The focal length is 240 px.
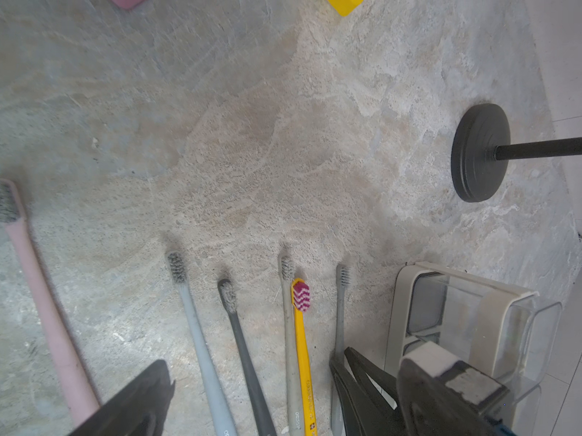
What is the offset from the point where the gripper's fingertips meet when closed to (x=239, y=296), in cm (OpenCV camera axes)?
(-3.7, 0.2, 9.2)

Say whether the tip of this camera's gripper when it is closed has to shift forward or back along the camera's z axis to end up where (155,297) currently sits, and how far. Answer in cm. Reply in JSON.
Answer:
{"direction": "forward", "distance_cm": 6.3}

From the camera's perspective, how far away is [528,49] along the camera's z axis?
0.360m

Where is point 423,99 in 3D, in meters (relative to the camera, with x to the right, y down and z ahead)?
(0.139, -0.116, 0.264)

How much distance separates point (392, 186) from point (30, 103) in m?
0.271

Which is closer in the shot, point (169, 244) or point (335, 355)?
point (169, 244)

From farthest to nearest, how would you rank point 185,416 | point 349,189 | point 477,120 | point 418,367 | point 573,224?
1. point 573,224
2. point 477,120
3. point 349,189
4. point 185,416
5. point 418,367

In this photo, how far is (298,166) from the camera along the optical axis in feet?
0.649

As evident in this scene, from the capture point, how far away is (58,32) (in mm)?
122

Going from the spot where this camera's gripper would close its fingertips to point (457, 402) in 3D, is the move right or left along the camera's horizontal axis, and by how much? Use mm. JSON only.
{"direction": "right", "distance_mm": 51}

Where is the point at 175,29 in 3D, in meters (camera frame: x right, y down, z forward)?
(-0.068, -0.104, 0.147)

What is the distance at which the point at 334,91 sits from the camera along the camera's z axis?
0.207 metres

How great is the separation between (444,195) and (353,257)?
15.4 centimetres

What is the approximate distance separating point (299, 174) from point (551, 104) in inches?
20.76

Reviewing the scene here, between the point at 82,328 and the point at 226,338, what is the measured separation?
0.090 m

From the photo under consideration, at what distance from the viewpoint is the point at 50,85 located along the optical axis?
4.80 inches

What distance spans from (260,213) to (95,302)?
11.5 centimetres

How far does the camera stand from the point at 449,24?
269mm

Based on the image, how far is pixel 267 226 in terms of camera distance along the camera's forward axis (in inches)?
7.48

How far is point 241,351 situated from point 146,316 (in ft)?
0.243

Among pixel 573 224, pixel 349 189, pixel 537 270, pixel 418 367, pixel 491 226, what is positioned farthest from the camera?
pixel 573 224

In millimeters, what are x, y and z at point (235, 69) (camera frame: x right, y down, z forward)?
(-38, -93, 166)

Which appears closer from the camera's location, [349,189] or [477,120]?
[349,189]

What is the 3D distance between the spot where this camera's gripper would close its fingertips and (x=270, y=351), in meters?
0.124

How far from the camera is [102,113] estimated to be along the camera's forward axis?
133 millimetres

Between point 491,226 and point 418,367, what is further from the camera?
point 491,226

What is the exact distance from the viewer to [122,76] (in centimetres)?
13.6
